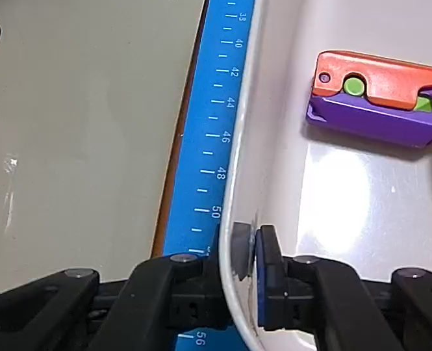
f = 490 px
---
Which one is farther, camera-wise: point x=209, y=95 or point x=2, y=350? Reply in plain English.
Point x=209, y=95 is more distant.

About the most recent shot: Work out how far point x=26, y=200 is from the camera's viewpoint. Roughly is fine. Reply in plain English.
Around 0.73 metres.

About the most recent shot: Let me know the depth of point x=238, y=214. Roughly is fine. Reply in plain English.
Roughly 0.11 metres from the viewpoint.

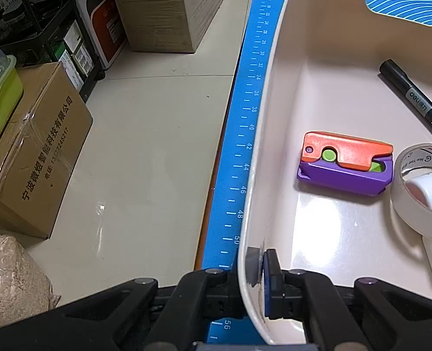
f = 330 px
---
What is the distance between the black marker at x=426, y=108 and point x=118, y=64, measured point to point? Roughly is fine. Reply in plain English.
It's about 1.02 metres.

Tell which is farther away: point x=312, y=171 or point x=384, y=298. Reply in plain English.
It's point x=312, y=171.

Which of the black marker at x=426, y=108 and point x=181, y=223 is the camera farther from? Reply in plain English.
Looks like point x=181, y=223.

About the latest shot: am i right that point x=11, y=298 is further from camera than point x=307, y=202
Yes.

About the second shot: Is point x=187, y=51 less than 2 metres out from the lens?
Yes.

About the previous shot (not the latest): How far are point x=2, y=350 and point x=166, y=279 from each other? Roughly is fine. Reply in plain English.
0.04 metres

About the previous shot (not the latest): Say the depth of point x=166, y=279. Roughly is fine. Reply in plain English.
Close to 0.10 metres.

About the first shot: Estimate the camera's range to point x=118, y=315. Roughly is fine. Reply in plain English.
0.08 metres, roughly.

